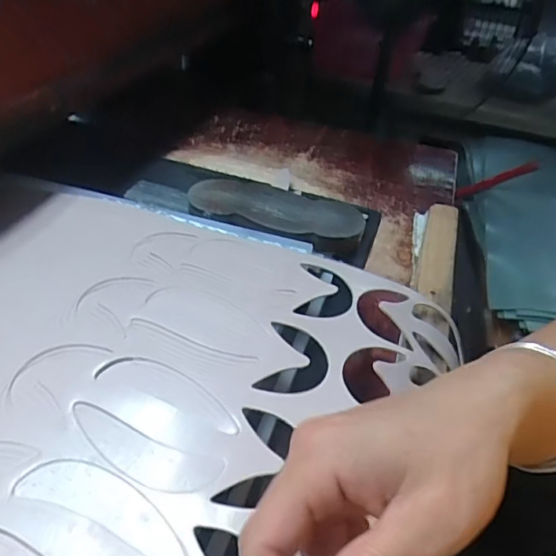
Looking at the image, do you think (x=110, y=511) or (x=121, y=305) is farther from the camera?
(x=121, y=305)

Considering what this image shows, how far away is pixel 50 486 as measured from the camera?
272mm

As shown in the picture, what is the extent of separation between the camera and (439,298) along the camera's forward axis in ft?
1.592

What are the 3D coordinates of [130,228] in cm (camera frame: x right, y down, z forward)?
(-13.5, -4.6, 46.6)

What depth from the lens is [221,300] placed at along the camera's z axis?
402 mm

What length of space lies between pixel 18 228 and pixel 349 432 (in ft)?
1.386

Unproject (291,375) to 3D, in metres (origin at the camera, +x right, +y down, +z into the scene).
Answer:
(0.010, 0.068, 0.351)

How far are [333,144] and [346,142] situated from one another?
0.023 metres

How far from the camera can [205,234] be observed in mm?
475

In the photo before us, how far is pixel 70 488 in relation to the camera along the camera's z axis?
0.273 metres

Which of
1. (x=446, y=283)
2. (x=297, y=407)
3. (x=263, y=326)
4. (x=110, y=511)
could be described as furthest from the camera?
(x=446, y=283)

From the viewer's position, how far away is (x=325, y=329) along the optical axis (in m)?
0.391

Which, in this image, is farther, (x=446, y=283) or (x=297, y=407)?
(x=446, y=283)

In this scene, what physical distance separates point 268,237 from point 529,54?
5.217 feet

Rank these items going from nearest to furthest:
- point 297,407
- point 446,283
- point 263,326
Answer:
point 297,407
point 263,326
point 446,283

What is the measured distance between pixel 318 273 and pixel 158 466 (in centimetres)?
22.0

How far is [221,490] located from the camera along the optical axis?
281 mm

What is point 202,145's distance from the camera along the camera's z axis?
2.469 feet

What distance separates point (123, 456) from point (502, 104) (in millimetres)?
1836

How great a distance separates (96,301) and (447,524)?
1.005 feet

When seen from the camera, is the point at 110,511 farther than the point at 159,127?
No

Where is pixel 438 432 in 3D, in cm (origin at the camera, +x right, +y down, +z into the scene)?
(5.6, 5.4, 17.7)

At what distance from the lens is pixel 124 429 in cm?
30.5
